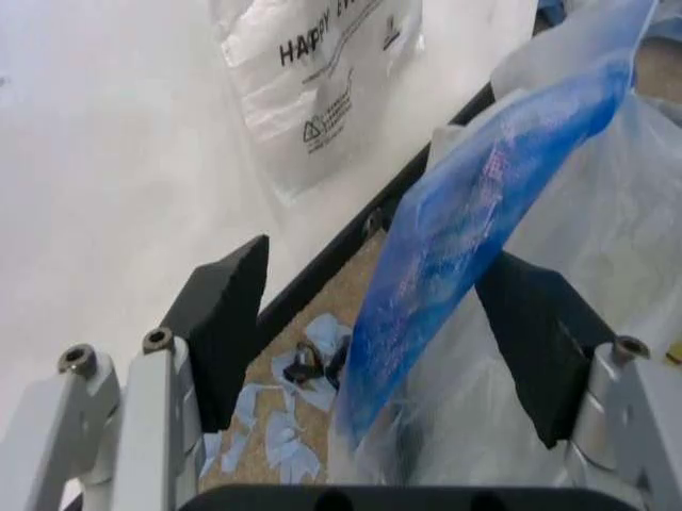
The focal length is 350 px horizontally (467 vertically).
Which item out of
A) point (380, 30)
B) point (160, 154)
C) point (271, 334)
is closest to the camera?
point (160, 154)

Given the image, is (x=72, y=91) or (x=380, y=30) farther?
(x=380, y=30)

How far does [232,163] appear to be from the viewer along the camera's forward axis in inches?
15.32

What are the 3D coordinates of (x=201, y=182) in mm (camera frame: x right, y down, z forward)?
(-147, -59, 374)

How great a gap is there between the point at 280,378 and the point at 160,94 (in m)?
0.321

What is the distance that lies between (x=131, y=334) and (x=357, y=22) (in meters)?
0.373

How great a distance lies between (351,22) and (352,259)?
0.288m

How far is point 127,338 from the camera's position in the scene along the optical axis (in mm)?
388

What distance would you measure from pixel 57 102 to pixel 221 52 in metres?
0.137

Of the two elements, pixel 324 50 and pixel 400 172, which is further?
pixel 400 172

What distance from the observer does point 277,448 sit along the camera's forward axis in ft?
1.515

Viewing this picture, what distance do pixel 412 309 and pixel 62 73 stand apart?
307 millimetres

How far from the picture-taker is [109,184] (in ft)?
1.036

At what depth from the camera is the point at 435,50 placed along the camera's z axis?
559 mm

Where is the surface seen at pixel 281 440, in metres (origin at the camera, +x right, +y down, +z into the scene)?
(-0.076, 0.188, 0.466)

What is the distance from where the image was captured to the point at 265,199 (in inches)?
17.30

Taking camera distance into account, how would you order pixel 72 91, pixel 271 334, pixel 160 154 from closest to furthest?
pixel 72 91 → pixel 160 154 → pixel 271 334

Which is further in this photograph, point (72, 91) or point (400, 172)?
point (400, 172)

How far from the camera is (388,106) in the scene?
53.3 centimetres

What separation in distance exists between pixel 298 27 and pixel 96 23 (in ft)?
0.540

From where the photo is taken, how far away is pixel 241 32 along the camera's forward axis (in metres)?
0.319

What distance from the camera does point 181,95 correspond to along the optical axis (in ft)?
1.073

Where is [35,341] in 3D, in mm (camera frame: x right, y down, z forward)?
(-288, 62, 327)
